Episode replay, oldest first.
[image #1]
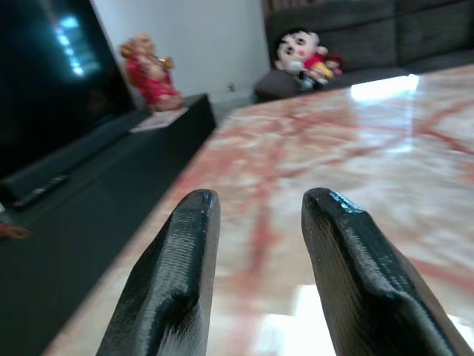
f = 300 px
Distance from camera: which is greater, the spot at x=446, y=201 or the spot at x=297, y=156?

The spot at x=297, y=156, by depth.

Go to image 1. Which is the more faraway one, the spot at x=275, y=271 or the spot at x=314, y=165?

The spot at x=314, y=165 sits farther back.

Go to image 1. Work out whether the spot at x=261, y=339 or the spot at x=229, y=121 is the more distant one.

It would be the spot at x=229, y=121.

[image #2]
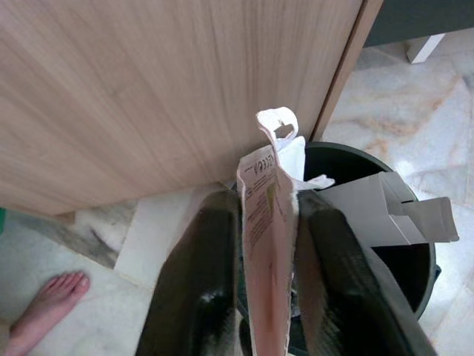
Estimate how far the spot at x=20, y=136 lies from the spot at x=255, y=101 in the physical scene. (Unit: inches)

Around 11.2 in.

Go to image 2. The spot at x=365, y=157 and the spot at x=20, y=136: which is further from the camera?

The spot at x=365, y=157 is further away.

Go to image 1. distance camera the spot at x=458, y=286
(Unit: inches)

Maybe 7.9 in.

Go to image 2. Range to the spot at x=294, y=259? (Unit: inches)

Around 3.4 in.

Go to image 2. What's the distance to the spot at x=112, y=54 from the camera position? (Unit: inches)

I'd say 10.7 in.

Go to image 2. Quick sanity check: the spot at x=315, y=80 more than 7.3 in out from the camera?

Yes.

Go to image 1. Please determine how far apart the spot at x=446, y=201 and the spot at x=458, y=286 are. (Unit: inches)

Around 4.0 in, point to point.

